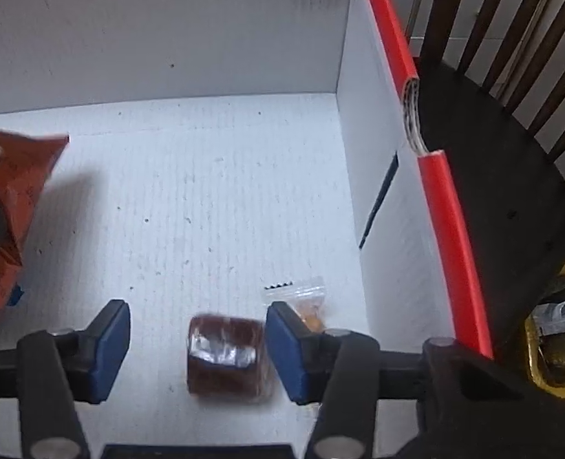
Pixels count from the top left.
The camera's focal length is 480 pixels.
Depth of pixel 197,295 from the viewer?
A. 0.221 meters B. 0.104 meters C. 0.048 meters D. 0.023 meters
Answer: A
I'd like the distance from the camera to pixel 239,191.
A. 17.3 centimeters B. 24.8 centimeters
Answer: B
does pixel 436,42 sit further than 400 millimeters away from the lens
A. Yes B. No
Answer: A
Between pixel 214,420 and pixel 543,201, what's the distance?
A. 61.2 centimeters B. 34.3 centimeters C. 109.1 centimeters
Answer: A
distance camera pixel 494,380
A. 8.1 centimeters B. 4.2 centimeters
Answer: A
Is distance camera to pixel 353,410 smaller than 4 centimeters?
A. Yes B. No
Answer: B
